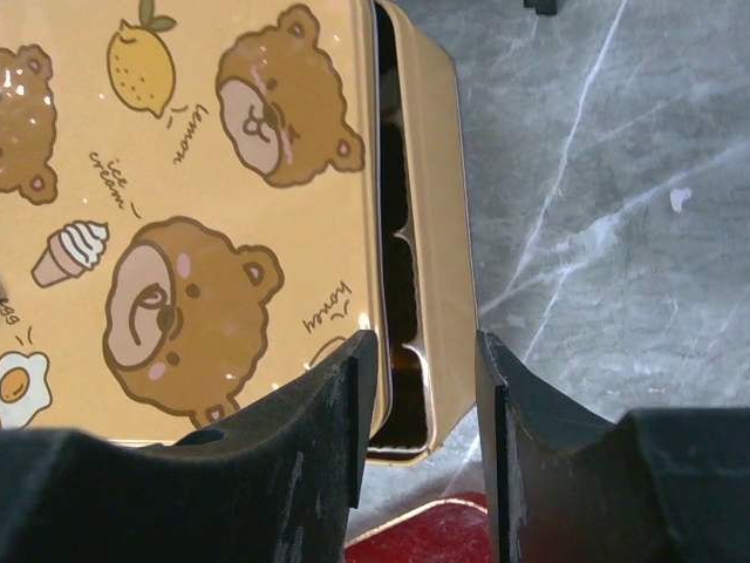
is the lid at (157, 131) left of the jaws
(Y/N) Y
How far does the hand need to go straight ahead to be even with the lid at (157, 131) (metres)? 0.09 metres
